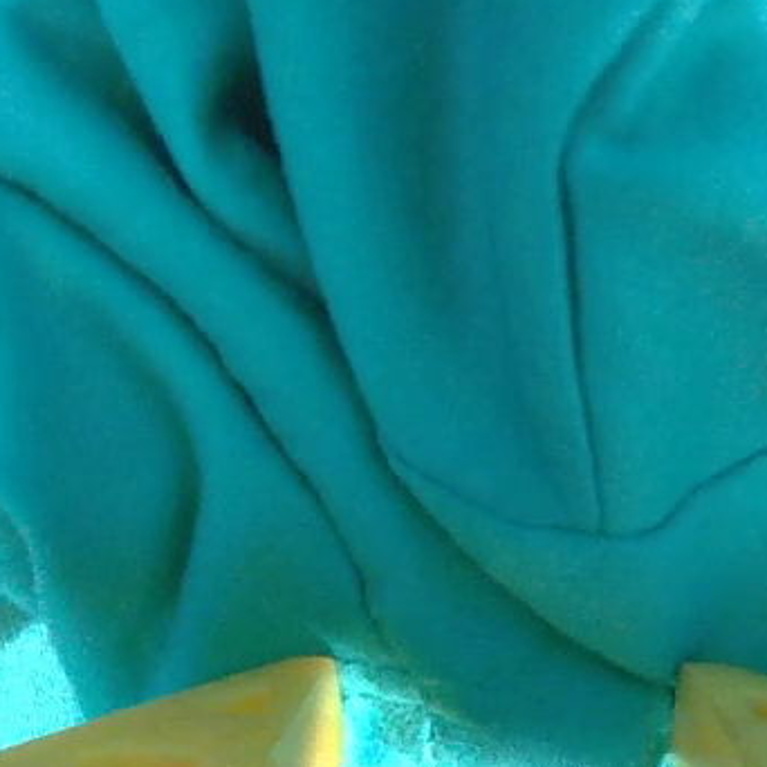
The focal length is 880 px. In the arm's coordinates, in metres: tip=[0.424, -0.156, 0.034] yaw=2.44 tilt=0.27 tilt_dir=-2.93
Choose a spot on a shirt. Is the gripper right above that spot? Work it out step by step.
Shirt: pixel (451, 185)
Where the gripper would land: (507, 705)
Gap right in the picture: about -0.007 m
Gap up in the picture: about 0.054 m
Picture right, in the arm's axes = (cos(yaw), sin(yaw)) = (cos(2.44), sin(2.44)) = (-0.764, 0.645)
Picture up, in the arm's axes = (-sin(yaw), cos(yaw)) = (-0.645, -0.764)
Move = gap right * picture right + gap up * picture up = -0.007 * (-0.764, 0.645) + 0.054 * (-0.645, -0.764) = (-0.029, -0.046) m
New position = tip + move = (0.424, -0.156) + (-0.029, -0.046) = (0.395, -0.202) m
Distance to move = sqrt((-0.029)^2 + (-0.046)^2) = 0.054 m
Lined up (within 0.02 m)? 0.054 >= 0.02, so no
